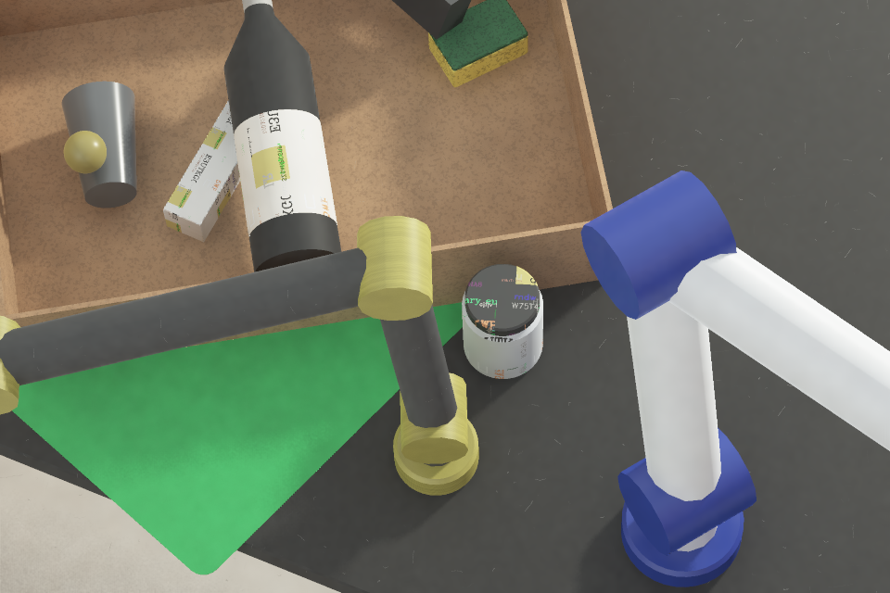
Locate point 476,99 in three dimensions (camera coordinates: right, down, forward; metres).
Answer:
(0.032, -0.205, 2.968)

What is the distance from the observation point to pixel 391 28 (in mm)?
3010

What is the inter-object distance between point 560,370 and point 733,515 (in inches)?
10.57

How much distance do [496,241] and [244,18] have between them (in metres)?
0.38

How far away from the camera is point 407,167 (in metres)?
2.93

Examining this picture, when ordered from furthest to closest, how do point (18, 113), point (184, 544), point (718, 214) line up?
1. point (18, 113)
2. point (184, 544)
3. point (718, 214)

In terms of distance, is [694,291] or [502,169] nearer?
[694,291]

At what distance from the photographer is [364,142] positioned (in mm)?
2949

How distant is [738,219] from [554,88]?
9.46 inches

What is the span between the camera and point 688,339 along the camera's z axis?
2.41 m

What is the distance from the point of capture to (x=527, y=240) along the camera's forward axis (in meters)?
2.77

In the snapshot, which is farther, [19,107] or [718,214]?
[19,107]

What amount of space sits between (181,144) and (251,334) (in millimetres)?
234

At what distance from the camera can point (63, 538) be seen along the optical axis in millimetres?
3596

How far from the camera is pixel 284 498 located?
2.78 meters

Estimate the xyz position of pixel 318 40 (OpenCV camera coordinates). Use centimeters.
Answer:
(-13.3, -27.0, 300.5)

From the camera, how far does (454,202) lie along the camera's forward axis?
2.92 m
